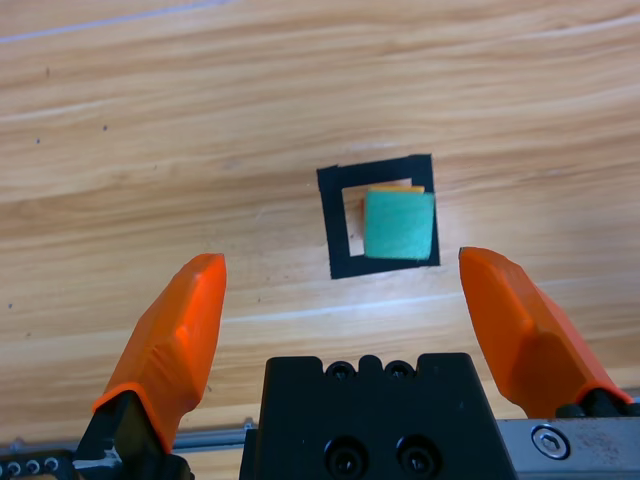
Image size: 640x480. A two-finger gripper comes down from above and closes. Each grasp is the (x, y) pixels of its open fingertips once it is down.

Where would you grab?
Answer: [[348, 218], [438, 220]]

